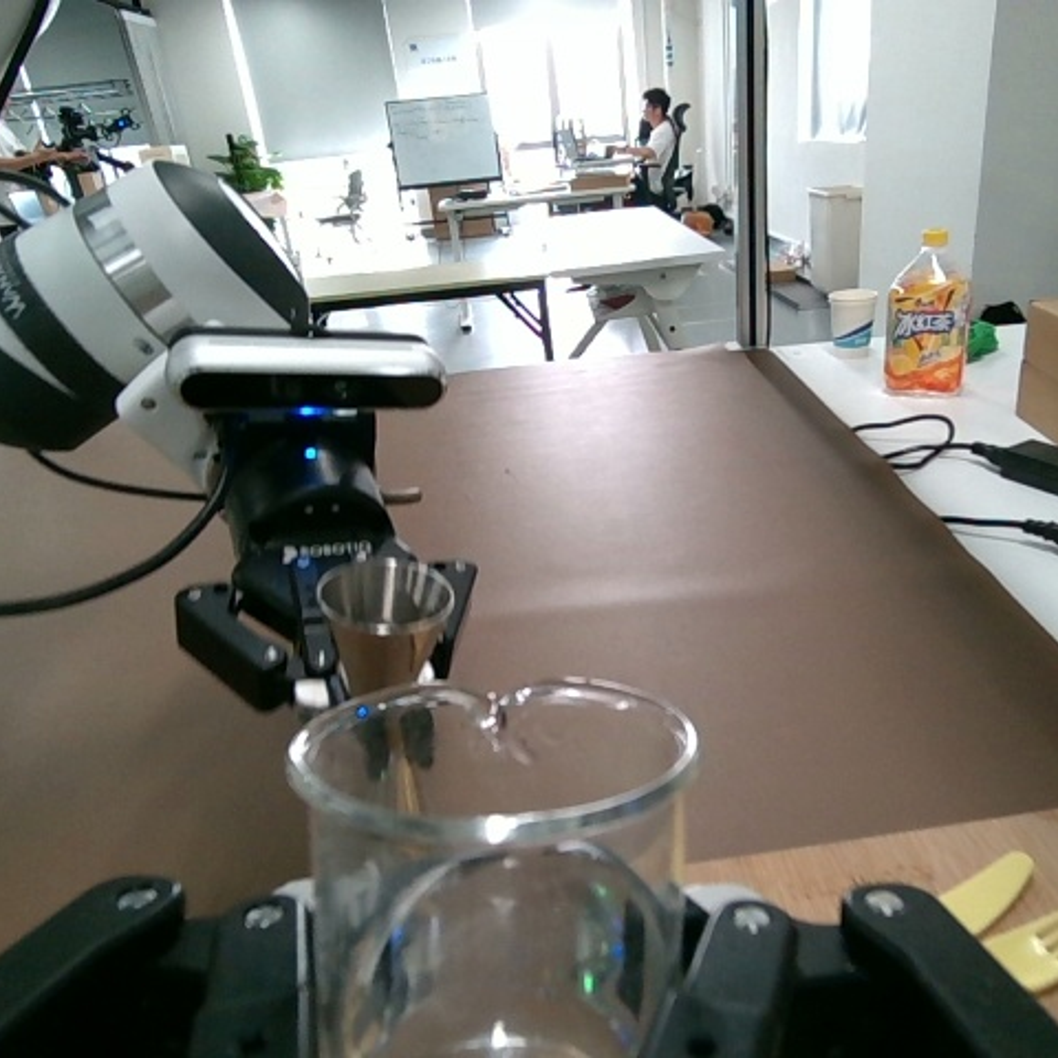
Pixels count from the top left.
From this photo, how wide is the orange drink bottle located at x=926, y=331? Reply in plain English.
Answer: The true width of the orange drink bottle located at x=926, y=331 is 94 mm.
